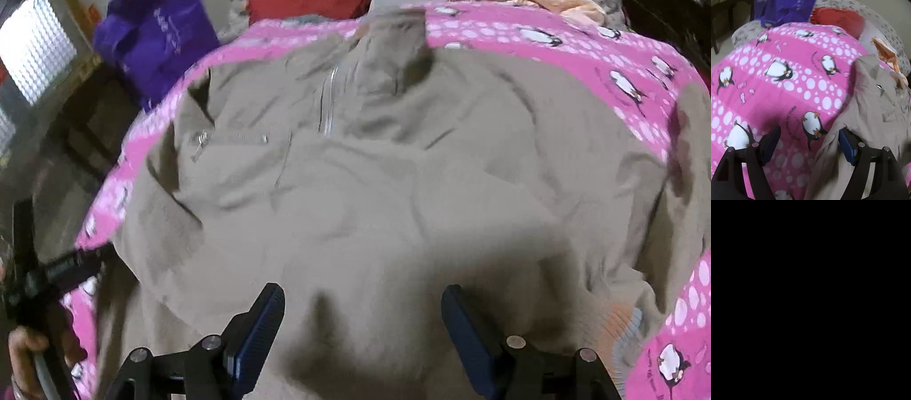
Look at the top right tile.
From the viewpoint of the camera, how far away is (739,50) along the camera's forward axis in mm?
149

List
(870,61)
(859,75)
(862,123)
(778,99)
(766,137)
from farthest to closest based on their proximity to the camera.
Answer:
(870,61) → (859,75) → (778,99) → (862,123) → (766,137)

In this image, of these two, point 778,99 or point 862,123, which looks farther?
point 778,99

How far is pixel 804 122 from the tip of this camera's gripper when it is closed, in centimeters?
1.4

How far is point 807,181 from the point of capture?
0.102 metres

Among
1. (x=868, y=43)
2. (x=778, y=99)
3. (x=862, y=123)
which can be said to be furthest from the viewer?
(x=868, y=43)

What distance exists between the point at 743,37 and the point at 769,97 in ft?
1.309

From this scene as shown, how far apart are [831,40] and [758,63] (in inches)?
7.25

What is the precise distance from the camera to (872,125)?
0.356ft

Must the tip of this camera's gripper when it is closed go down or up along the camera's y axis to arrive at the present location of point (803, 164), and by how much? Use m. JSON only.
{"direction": "down", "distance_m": 0.059}

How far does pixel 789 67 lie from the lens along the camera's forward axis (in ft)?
0.544

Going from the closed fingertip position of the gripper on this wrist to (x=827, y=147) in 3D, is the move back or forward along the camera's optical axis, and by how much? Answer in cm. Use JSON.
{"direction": "back", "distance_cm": 2.9}

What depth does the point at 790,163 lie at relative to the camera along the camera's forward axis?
11.0 centimetres

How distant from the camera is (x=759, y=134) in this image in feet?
0.363

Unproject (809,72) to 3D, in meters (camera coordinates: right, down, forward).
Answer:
(-0.003, -0.053, 0.176)

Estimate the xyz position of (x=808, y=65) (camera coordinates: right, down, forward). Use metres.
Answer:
(-0.004, -0.070, 0.182)

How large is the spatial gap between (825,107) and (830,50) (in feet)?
0.450

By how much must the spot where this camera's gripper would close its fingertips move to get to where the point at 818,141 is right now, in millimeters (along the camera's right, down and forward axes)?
(17, 29, 8)

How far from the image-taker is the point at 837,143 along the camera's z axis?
0.099m

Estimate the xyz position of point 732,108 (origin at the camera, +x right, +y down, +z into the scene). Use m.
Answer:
(-0.120, 0.014, 0.109)

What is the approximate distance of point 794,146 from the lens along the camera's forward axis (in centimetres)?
12.3

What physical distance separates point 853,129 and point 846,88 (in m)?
0.109

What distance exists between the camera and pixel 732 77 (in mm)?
126

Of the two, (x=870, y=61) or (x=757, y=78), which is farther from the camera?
(x=870, y=61)

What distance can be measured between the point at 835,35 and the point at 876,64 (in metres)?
0.136

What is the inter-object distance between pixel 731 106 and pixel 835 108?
0.180m

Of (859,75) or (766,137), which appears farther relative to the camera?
(859,75)
